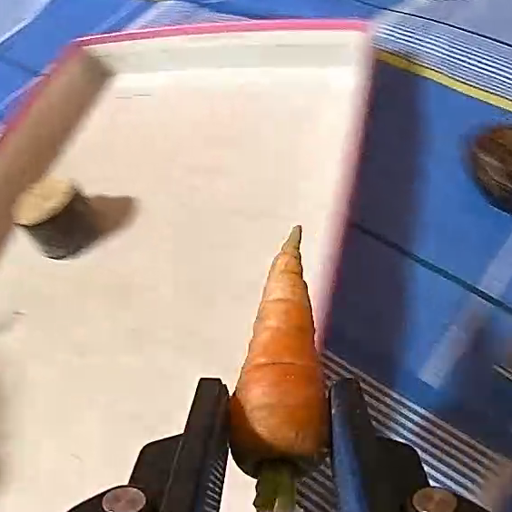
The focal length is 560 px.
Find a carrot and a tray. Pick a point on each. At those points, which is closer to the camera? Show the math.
Carrot: at (280, 408), depth ~ 10.7 cm
Tray: at (18, 375), depth ~ 21.4 cm
Compare the depths: 10.7 < 21.4
Answer: carrot
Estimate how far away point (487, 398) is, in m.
0.180
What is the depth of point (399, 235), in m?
0.229
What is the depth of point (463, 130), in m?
0.261
